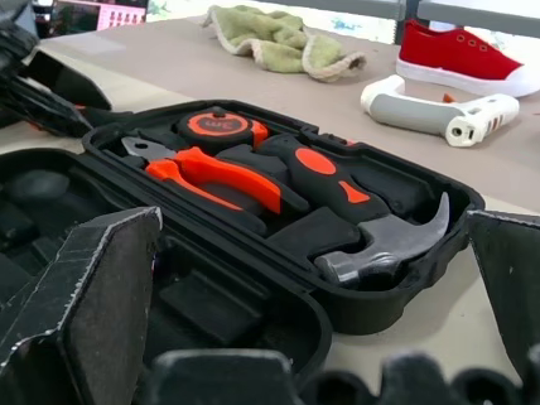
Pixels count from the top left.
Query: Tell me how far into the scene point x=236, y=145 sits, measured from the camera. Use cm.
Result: 34.7
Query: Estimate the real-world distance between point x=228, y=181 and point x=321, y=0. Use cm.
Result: 67.6
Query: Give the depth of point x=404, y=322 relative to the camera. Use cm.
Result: 22.5
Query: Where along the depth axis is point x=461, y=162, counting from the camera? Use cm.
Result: 38.7
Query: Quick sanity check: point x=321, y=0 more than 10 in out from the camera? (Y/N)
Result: Y
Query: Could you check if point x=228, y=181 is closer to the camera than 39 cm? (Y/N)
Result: Y
